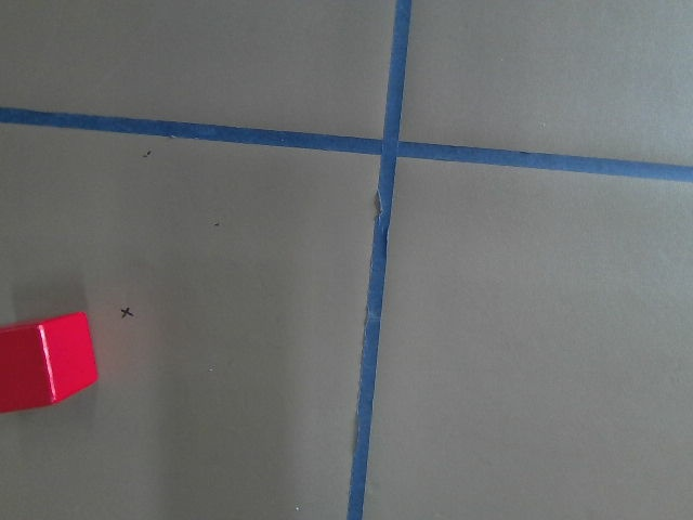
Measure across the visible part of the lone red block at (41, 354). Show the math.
Physical span ≈ 5.0 cm
Edge pixels: (36, 322), (51, 404)
Span in the image = √((51 − 36)² + (404 − 322)²) = 83 px
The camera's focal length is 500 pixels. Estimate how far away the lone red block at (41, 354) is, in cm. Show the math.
Distance = focal length × physical span / span in the image = 500 × 5.0 / 83 = 30.1 cm
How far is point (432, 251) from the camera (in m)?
0.337
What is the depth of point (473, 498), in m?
0.349
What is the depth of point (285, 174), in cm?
33.4
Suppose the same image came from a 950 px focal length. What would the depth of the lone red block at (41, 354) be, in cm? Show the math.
Distance = focal length × physical span / span in the image = 950 × 5.0 / 83 = 57.2 cm
